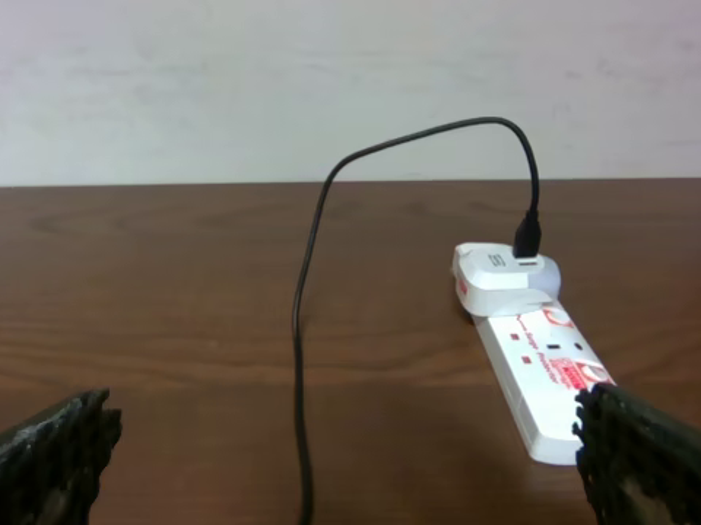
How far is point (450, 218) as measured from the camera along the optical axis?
1.669 feet

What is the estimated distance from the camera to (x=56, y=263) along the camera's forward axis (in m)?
0.442

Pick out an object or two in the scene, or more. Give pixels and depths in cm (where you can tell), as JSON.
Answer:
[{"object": "cable", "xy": [300, 382]}, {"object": "strip", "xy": [544, 371], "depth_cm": 29.8}, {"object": "white adapter", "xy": [500, 273], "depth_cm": 33.3}]

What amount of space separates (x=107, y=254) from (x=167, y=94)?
211mm

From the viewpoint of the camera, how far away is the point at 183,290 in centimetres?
40.4

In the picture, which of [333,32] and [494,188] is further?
[494,188]

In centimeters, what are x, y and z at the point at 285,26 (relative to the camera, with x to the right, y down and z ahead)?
(-7.2, -25.9, 51.4)

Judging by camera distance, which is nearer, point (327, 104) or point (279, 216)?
point (279, 216)

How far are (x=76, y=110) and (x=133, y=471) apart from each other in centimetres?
46.3

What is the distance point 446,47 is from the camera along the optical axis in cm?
53.3

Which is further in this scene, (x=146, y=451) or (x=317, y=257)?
(x=317, y=257)

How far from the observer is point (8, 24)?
49.6 cm

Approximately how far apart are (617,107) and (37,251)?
671 millimetres

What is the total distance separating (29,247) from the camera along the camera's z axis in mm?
466

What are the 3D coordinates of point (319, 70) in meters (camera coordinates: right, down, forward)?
(-0.036, -0.220, 0.539)

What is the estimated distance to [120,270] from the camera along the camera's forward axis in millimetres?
430

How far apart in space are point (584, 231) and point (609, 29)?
23.3cm

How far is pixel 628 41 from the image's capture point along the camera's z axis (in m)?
0.540
